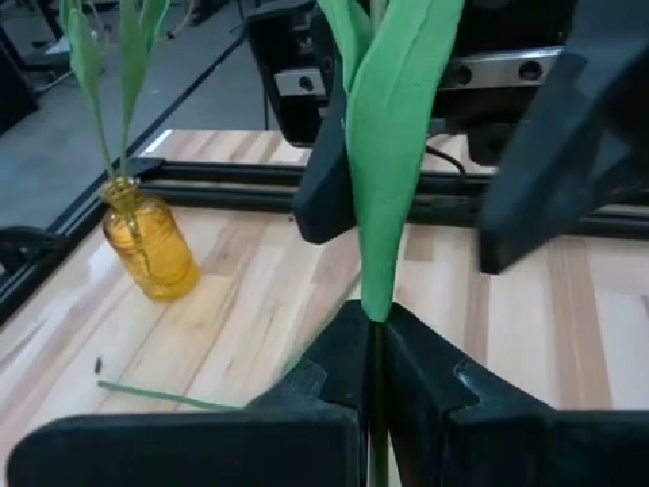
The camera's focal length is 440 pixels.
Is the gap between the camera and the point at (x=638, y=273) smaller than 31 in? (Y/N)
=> Y
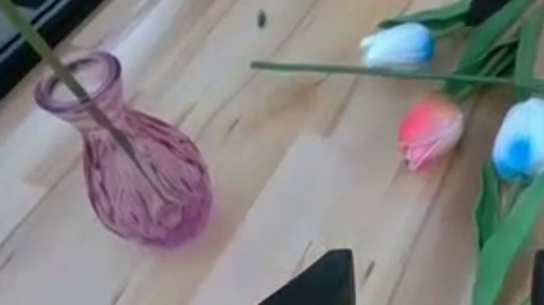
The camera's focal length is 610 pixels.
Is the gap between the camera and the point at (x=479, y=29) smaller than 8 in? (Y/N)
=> N
